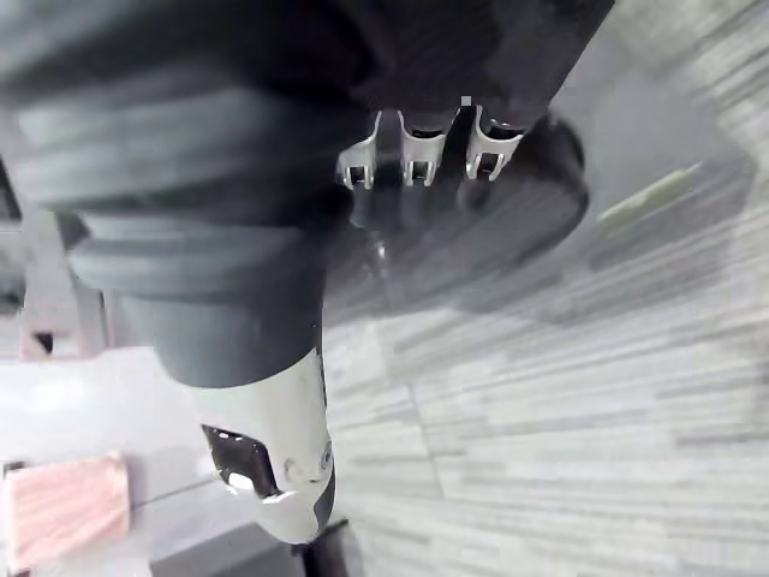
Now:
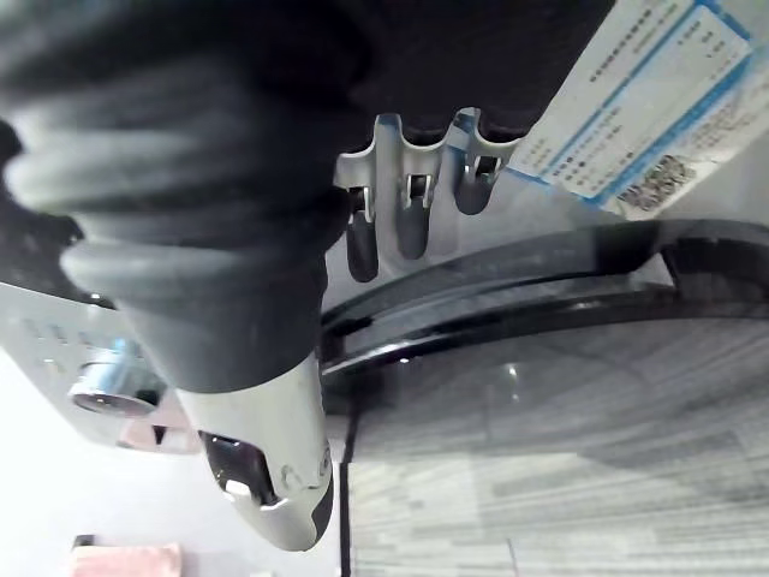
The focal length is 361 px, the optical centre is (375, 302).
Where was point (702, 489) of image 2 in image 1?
[536, 318]
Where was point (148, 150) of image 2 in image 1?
on the gripper
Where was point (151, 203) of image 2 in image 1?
on the gripper
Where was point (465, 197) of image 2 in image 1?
hidden
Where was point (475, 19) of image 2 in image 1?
on the gripper
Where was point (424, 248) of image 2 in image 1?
hidden
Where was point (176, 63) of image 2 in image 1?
on the gripper
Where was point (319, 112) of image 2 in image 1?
on the gripper
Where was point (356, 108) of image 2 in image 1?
on the gripper
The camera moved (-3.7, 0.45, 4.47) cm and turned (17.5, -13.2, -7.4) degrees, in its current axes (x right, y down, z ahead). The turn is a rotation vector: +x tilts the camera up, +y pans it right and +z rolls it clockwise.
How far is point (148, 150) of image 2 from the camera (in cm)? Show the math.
Same point in image 1: it moves with the camera, so can't triangulate
Estimated depth ≈ 4.5 cm
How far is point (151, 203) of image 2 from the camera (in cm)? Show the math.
Same point in image 1: it moves with the camera, so can't triangulate
Estimated depth ≈ 4.4 cm
